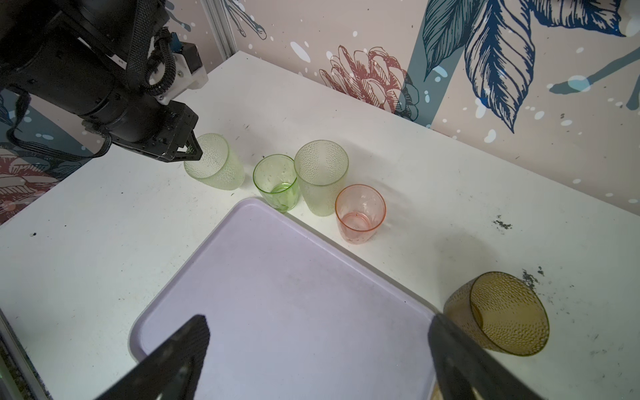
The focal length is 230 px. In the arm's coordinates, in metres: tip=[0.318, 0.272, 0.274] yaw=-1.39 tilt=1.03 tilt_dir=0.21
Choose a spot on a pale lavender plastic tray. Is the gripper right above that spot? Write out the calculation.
Pale lavender plastic tray: at (316, 329)
Where the gripper would land: (327, 341)
Offset right in the image ≈ -0.015 m
Offset up in the image ≈ 0.013 m
Image right, in the arm's axes = (cos(yaw), sin(yaw)) = (cos(-1.39), sin(-1.39)) = (0.180, -0.984)
Image up, in the arm's axes = (-sin(yaw), cos(yaw)) = (0.984, 0.180)
Move = offset right × image right + offset up × image up = -0.015 × (0.180, -0.984) + 0.013 × (0.984, 0.180) = (0.010, 0.017) m
New position = tip + move = (0.318, 0.272) + (0.010, 0.017) = (0.328, 0.289) m
Length of the move = √(0.010² + 0.017²) = 0.01972 m
Lined up (within 0.02 m)? 0.01972 < 0.02, so yes
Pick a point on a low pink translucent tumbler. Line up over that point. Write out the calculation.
Low pink translucent tumbler: at (361, 207)
Where the gripper would land: (327, 341)
Offset right in the image ≈ 0.064 m
Offset up in the image ≈ 0.183 m
Image right, in the arm's axes = (cos(yaw), sin(yaw)) = (cos(-1.39), sin(-1.39)) = (0.180, -0.984)
Image up, in the arm's axes = (-sin(yaw), cos(yaw)) = (0.984, 0.180)
Move = offset right × image right + offset up × image up = 0.064 × (0.180, -0.984) + 0.183 × (0.984, 0.180) = (0.192, -0.030) m
New position = tip + move = (0.318, 0.272) + (0.192, -0.030) = (0.510, 0.242) m
Length of the move = √(0.192² + (-0.030)²) = 0.194 m
Lined up to begin with (within 0.02 m)? 0.194 ≥ 0.02, so no
